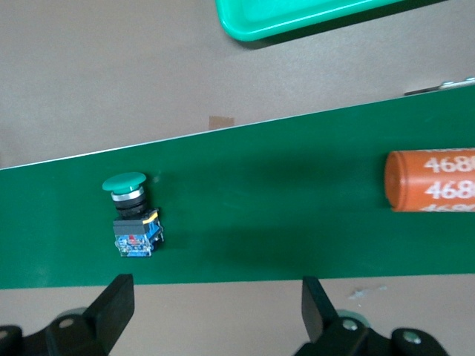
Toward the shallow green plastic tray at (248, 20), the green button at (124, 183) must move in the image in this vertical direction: up.
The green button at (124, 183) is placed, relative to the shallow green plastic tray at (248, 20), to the left in this shot.
